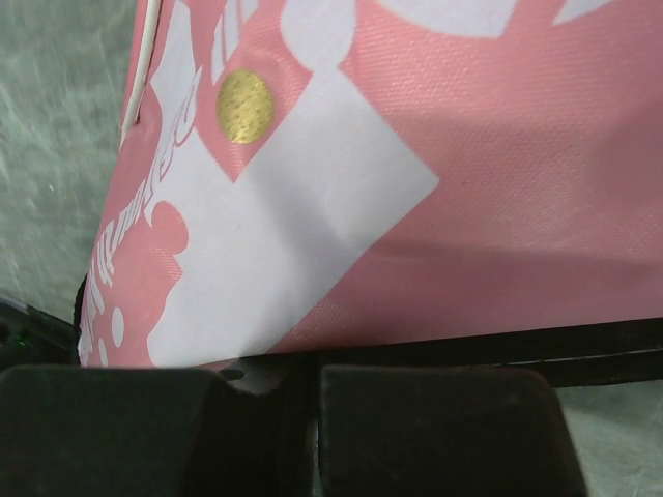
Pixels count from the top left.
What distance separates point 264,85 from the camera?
I'd estimate 6.4 centimetres.
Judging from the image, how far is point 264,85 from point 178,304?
About 5.2 centimetres apart.
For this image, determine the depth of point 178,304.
Point 178,304 sits about 9.0 centimetres away.
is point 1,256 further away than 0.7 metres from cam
nope
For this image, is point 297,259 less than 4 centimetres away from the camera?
nope
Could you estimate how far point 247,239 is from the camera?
7.4 centimetres from the camera.
